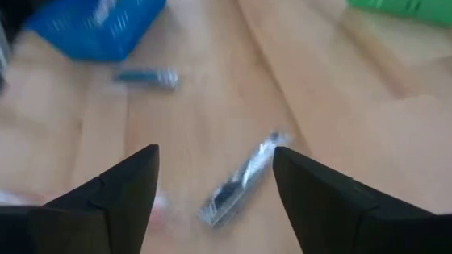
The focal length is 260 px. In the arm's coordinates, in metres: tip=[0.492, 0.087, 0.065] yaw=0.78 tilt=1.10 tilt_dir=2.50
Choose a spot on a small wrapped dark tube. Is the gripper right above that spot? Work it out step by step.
Small wrapped dark tube: pixel (241, 181)
Where the gripper would land: (246, 214)
Error right in the picture ≈ -0.001 m
Error up in the picture ≈ 0.022 m
Picture right, in the arm's axes = (cos(yaw), sin(yaw)) = (cos(0.78), sin(0.78)) = (0.711, 0.703)
Picture up, in the arm's axes = (-sin(yaw), cos(yaw)) = (-0.703, 0.711)
Move = error right · picture right + error up · picture up = -0.001 · (0.711, 0.703) + 0.022 · (-0.703, 0.711) = (-0.016, 0.015) m
Target = tip + move = (0.492, 0.087) + (-0.016, 0.015) = (0.476, 0.102) m
Length of the move = √((-0.016)² + 0.015²) = 0.022 m
Lined up (within 0.02 m)? 0.022 ≥ 0.02, so no
